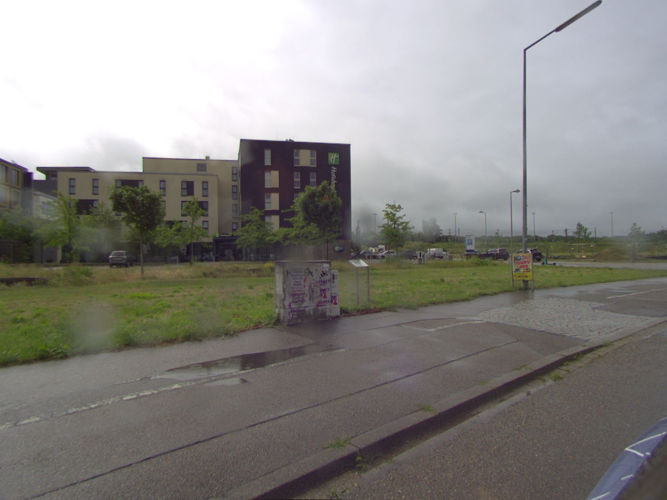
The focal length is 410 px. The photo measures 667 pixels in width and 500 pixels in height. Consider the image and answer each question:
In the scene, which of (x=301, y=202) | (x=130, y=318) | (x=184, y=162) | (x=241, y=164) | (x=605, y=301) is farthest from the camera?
(x=184, y=162)

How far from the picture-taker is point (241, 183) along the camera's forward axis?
55327 millimetres

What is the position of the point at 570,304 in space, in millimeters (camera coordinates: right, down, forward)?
(6135, 1353, 11221)

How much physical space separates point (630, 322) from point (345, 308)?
5645mm

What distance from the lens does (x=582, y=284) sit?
673 inches

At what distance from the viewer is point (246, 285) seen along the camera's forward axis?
1530cm

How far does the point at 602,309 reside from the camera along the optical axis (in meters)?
10.2

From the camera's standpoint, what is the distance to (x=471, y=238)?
4676cm

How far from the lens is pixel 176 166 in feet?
214

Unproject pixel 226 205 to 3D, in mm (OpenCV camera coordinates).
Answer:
(-17685, -7119, 67191)

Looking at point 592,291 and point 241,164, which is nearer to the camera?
point 592,291

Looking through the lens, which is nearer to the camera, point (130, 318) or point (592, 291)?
point (130, 318)

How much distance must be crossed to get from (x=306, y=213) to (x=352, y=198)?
33.0 metres

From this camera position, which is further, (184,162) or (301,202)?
(184,162)

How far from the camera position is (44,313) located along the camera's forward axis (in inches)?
344

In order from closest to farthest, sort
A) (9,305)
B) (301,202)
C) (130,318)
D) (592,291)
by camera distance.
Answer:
(130,318), (9,305), (592,291), (301,202)

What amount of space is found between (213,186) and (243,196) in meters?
11.0

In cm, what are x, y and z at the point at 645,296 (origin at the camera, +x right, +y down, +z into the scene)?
(896, 128, 1259)

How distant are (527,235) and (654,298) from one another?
398 centimetres

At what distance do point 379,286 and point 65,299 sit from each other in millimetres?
10315

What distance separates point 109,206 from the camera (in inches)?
756

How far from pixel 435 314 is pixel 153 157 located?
65357mm

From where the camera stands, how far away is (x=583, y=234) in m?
75.8
